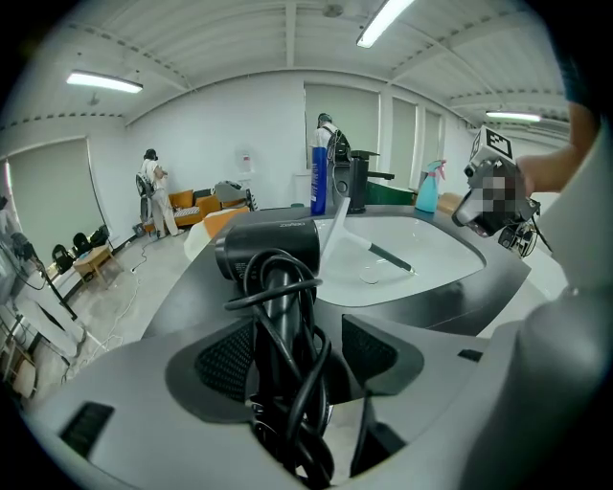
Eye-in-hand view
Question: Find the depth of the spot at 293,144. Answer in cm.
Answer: about 244.8 centimetres

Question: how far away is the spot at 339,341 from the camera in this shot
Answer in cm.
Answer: about 12.0 centimetres

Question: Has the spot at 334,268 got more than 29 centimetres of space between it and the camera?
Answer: yes

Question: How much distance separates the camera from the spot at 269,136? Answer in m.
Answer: about 2.324 metres

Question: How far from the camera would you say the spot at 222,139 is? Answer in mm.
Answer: about 2213 millimetres

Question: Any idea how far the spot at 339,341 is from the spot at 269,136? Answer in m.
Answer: about 3.156 metres

